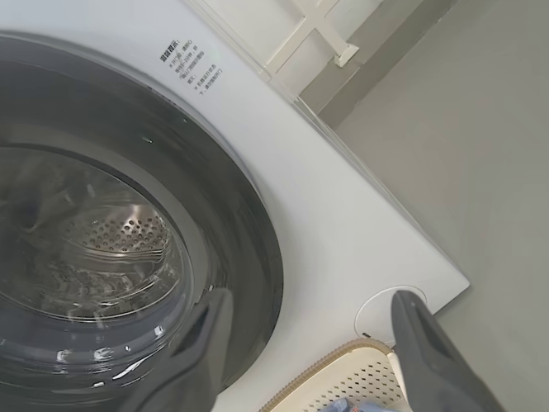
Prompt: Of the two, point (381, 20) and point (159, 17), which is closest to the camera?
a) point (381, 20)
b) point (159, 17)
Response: b

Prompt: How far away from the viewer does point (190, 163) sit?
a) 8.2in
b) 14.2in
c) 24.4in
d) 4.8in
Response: b

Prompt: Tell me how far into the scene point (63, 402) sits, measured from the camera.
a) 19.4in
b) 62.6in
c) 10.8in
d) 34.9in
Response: a

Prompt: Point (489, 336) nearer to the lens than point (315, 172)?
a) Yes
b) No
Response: b

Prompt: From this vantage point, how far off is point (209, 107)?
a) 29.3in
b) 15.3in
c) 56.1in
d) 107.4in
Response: b

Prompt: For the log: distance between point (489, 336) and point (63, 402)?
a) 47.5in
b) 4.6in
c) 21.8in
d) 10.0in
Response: c

